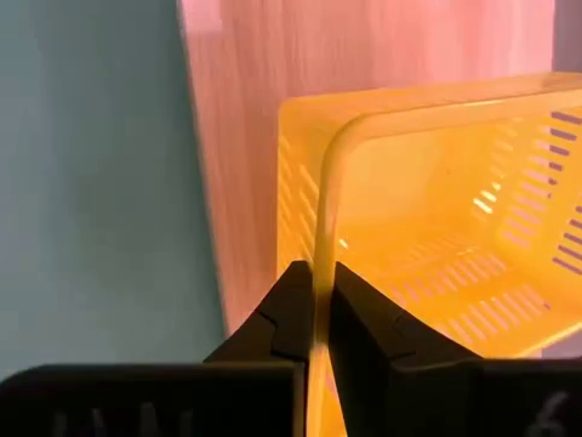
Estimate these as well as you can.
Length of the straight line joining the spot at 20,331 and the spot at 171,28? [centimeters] The spot at 20,331 and the spot at 171,28 sit about 15 centimeters from each other.
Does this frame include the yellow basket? Yes
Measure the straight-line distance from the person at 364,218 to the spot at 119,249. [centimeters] I can't see the person here.
